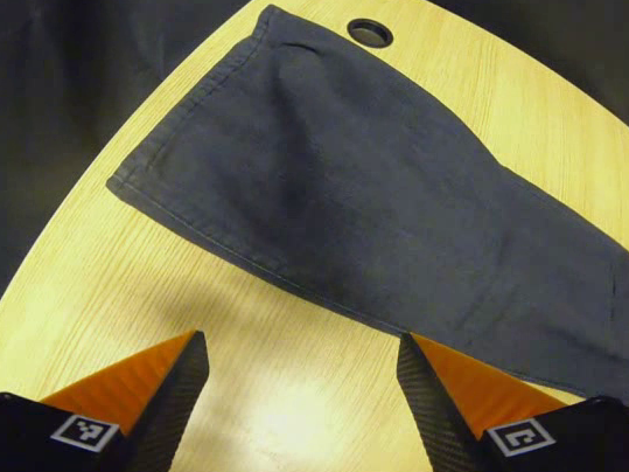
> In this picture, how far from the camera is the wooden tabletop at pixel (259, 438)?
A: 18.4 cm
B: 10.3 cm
A: 18.4 cm
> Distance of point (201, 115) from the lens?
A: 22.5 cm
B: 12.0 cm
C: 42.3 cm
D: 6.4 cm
A: 22.5 cm
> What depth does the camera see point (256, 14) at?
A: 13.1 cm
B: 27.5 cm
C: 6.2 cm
B: 27.5 cm
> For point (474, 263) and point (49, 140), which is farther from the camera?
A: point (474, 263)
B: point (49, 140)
B: point (49, 140)
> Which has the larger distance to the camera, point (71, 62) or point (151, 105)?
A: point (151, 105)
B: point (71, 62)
B: point (71, 62)
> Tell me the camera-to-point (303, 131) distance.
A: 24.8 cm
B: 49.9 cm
A: 24.8 cm
